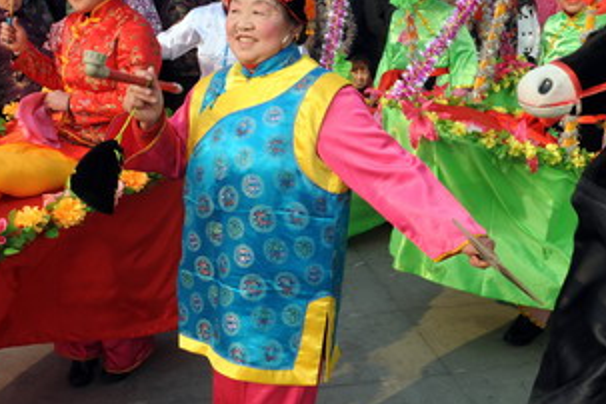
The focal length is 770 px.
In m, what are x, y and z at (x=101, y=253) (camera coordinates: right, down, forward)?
(-0.83, 0.21, 3.26)

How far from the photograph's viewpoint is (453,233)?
6.16 feet

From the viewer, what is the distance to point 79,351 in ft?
11.5

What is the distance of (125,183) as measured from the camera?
312cm

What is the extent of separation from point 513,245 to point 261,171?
6.86 feet

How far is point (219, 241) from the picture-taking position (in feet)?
7.62

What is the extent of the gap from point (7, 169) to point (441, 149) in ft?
7.13

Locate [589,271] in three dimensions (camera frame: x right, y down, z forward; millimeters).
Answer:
(878, 211, 2326)

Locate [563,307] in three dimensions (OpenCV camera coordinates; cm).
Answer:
(82, 33, 241)

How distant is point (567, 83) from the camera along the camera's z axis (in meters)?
2.00

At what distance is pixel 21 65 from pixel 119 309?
1.21m

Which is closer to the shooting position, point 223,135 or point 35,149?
point 223,135

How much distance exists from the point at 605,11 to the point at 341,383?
83.0 inches

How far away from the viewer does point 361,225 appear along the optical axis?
532 cm

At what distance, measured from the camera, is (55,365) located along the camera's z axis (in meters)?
3.75

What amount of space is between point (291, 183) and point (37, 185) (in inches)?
51.1

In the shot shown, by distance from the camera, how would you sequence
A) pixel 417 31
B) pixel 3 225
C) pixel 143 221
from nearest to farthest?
pixel 3 225 → pixel 143 221 → pixel 417 31

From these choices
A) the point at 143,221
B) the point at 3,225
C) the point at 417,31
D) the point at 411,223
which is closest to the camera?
the point at 411,223

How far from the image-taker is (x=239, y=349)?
2341 mm

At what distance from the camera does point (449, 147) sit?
13.3 ft

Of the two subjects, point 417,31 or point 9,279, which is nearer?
point 9,279

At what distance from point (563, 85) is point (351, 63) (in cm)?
466

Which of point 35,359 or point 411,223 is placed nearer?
point 411,223
